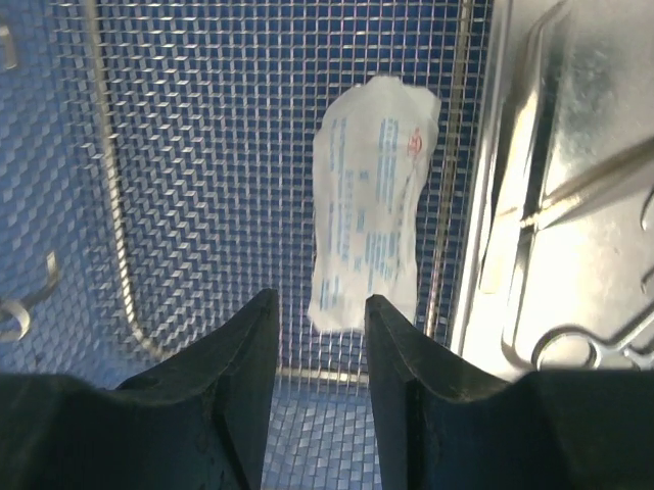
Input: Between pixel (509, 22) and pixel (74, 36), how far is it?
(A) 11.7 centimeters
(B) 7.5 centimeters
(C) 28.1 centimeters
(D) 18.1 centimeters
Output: (D) 18.1 centimeters
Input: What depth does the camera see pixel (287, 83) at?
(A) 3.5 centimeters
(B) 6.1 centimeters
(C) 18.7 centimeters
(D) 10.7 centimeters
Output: (C) 18.7 centimeters
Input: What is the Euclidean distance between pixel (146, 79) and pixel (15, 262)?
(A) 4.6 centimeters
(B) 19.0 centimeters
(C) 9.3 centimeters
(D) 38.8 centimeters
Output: (C) 9.3 centimeters
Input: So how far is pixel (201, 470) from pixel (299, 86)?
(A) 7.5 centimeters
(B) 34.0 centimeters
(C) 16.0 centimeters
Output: (C) 16.0 centimeters
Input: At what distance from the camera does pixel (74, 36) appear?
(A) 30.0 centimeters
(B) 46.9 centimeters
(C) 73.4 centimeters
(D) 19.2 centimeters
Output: (D) 19.2 centimeters
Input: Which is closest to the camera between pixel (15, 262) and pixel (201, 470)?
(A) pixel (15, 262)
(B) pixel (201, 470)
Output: (B) pixel (201, 470)
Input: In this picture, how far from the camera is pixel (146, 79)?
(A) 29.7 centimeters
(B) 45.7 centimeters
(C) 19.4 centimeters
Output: (C) 19.4 centimeters
